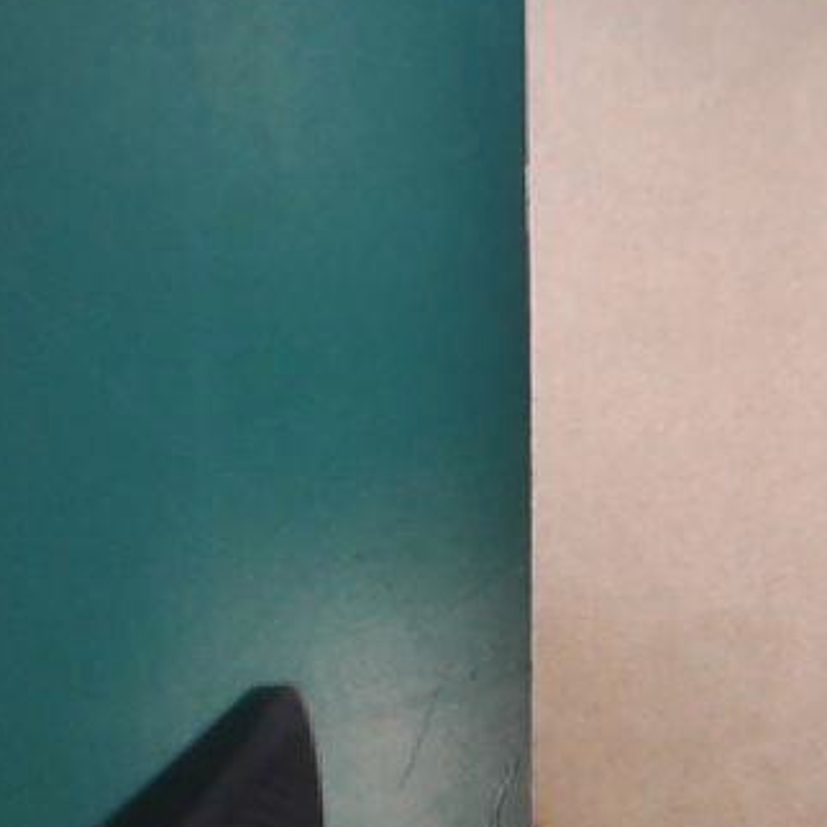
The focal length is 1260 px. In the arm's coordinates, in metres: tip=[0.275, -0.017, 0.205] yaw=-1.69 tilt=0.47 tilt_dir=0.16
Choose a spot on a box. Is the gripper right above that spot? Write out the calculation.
Box: pixel (807, 267)
Where the gripper would land: (695, 645)
Error right in the picture ≈ 0.025 m
Error up in the picture ≈ 0.077 m
Picture right, in the arm's axes = (cos(yaw), sin(yaw)) = (cos(-1.69), sin(-1.69)) = (-0.119, -0.993)
Picture up, in the arm's axes = (-sin(yaw), cos(yaw)) = (0.993, -0.119)
Move = error right × picture right + error up × picture up = 0.025 × (-0.119, -0.993) + 0.077 × (0.993, -0.119) = (0.073, -0.034) m
New position = tip + move = (0.275, -0.017) + (0.073, -0.034) = (0.348, -0.051) m
Length of the move = √(0.073² + (-0.034)²) = 0.081 m
Lined up (within 0.02 m)? 0.081 ≥ 0.02, so no
